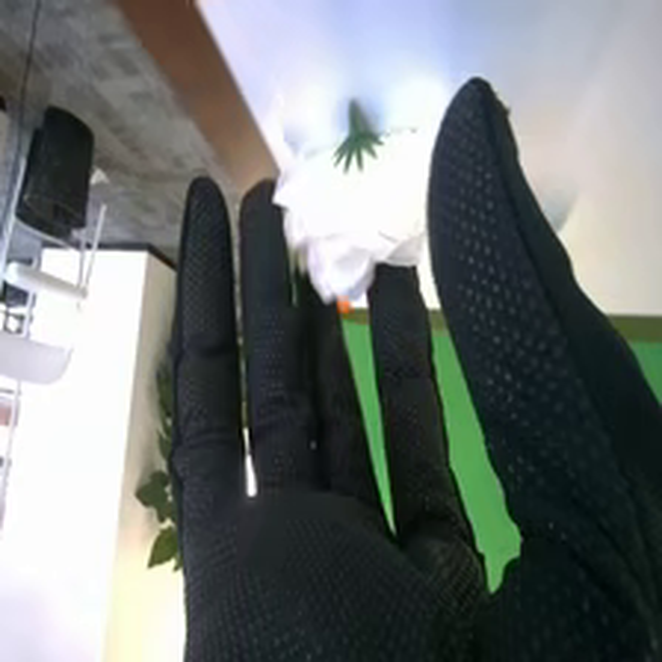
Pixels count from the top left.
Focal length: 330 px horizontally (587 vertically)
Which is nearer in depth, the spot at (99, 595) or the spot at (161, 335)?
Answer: spot at (99, 595)
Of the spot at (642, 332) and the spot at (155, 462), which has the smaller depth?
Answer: spot at (642, 332)
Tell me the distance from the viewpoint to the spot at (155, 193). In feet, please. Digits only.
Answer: 7.2
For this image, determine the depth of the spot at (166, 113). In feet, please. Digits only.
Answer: 5.4
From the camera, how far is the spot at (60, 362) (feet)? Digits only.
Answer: 8.1
